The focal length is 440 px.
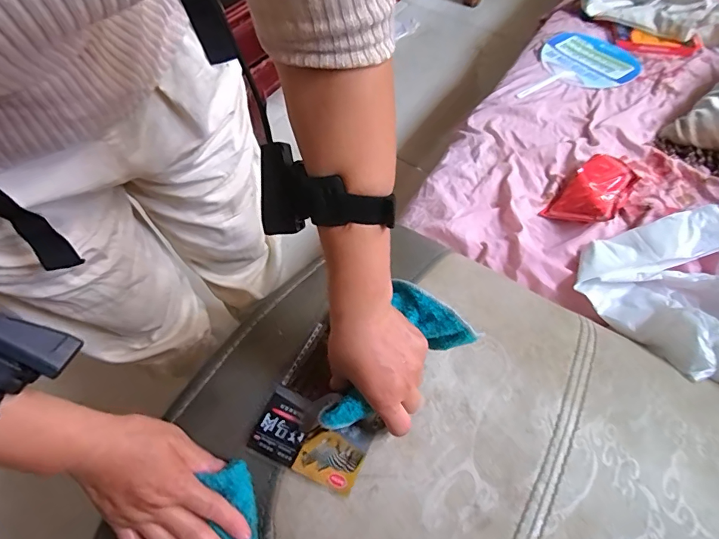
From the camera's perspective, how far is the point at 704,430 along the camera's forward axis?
44.9 centimetres

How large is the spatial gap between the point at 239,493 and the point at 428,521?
0.538ft

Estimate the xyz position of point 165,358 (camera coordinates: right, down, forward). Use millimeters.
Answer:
(-304, 140, 737)

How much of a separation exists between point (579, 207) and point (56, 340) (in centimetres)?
75.6

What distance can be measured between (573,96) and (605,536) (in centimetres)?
91.5

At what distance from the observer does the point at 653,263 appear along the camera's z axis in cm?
67.5

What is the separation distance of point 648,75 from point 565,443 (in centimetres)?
101.8

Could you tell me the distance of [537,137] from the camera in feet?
2.95

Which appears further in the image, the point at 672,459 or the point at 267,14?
the point at 672,459

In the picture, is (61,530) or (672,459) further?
(61,530)

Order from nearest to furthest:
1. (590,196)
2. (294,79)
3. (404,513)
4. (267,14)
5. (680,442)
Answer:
(267,14) < (294,79) < (404,513) < (680,442) < (590,196)

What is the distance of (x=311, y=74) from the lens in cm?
28.3

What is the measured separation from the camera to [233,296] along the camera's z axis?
0.79 meters

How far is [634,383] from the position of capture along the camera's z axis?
18.97 inches

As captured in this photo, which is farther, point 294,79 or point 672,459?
point 672,459

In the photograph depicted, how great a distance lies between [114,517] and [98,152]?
0.34 metres

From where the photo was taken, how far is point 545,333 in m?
0.52

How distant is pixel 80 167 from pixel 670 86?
117.8 centimetres

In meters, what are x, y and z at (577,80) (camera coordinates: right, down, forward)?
(0.514, -0.445, 1.002)

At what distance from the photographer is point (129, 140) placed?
0.48 metres

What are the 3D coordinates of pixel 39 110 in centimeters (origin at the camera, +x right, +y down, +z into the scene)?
(-24.4, -12.2, 36.5)

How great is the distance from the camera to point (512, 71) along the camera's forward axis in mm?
1080

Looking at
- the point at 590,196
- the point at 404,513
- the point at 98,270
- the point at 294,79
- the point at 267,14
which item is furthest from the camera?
the point at 590,196
